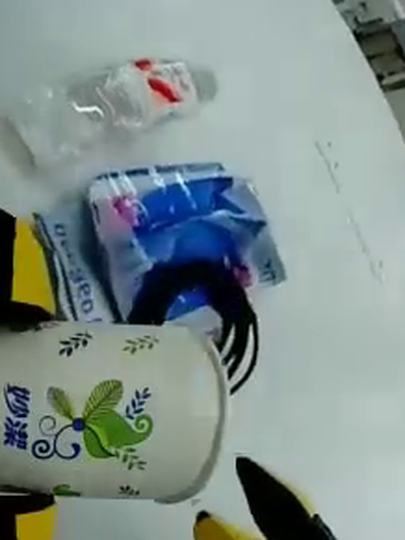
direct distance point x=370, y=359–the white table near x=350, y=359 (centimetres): 8.1
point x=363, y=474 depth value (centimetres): 50.0
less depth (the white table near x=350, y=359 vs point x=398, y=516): white table near x=350, y=359
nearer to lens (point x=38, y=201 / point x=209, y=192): point x=38, y=201
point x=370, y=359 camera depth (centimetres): 55.9
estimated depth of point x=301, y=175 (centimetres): 48.2
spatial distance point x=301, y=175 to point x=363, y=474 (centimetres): 44.1
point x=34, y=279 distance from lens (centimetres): 10.2
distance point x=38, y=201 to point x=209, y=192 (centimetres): 12.9
